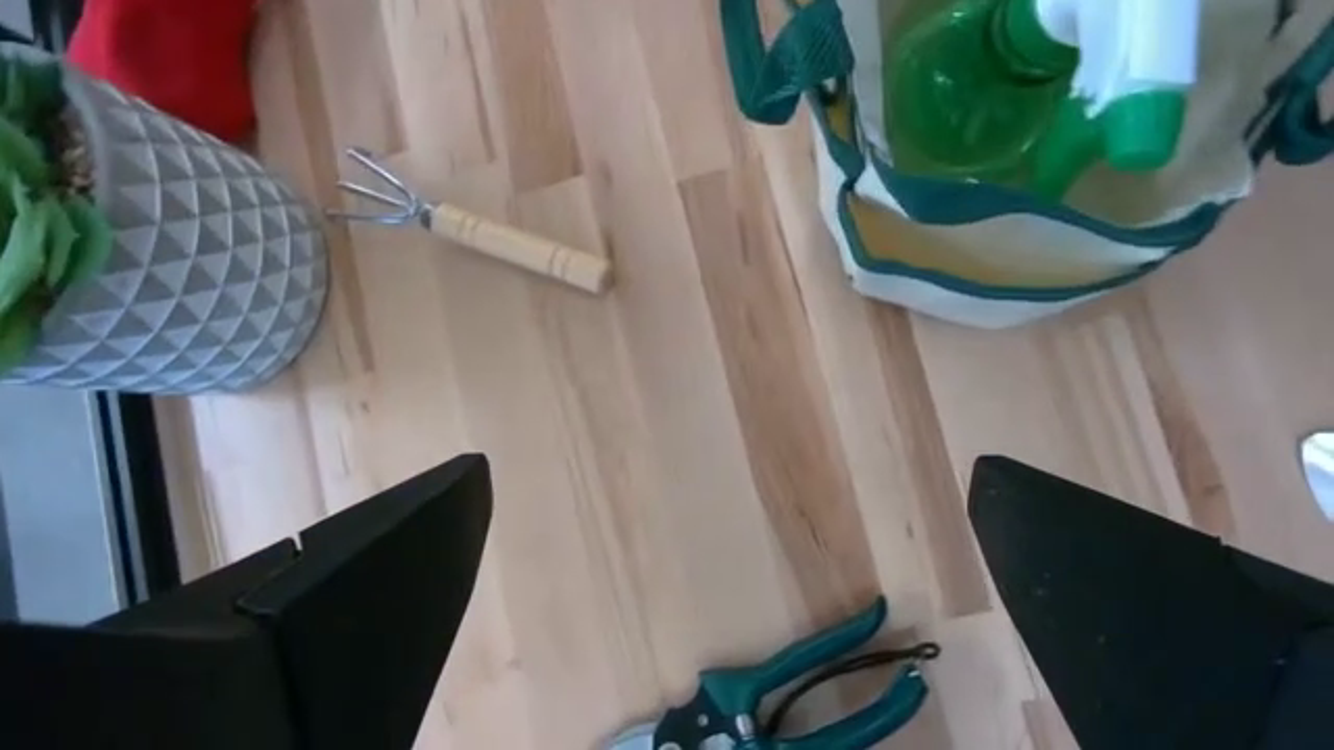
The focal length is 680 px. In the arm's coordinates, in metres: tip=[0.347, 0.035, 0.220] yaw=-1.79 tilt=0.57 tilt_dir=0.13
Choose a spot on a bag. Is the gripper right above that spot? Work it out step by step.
Bag: pixel (980, 253)
Going straight down, the gripper lands at: (793, 503)
Gap right in the picture ≈ 0.063 m
Gap up in the picture ≈ 0.075 m
Picture right, in the arm's axes = (cos(yaw), sin(yaw)) = (cos(-1.79), sin(-1.79)) = (-0.217, -0.976)
Picture up, in the arm's axes = (-sin(yaw), cos(yaw)) = (0.976, -0.217)
Move = gap right × picture right + gap up × picture up = 0.063 × (-0.217, -0.976) + 0.075 × (0.976, -0.217) = (0.060, -0.078) m
New position = tip + move = (0.347, 0.035) + (0.060, -0.078) = (0.407, -0.043) m
Length of the move = √(0.060² + (-0.078)²) = 0.098 m
Lined up (within 0.02 m)? 0.098 ≥ 0.02, so no
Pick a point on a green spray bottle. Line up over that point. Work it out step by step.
Green spray bottle: pixel (1034, 84)
Going straight down, the gripper lands at: (793, 503)
Gap right in the picture ≈ 0.091 m
Gap up in the picture ≈ 0.142 m
Picture right, in the arm's axes = (cos(yaw), sin(yaw)) = (cos(-1.79), sin(-1.79)) = (-0.217, -0.976)
Picture up, in the arm's axes = (-sin(yaw), cos(yaw)) = (0.976, -0.217)
Move = gap right × picture right + gap up × picture up = 0.091 × (-0.217, -0.976) + 0.142 × (0.976, -0.217) = (0.119, -0.120) m
New position = tip + move = (0.347, 0.035) + (0.119, -0.120) = (0.466, -0.085) m
Length of the move = √(0.119² + (-0.120)²) = 0.169 m
Lined up to begin with (within 0.02 m)? 0.169 ≥ 0.02, so no
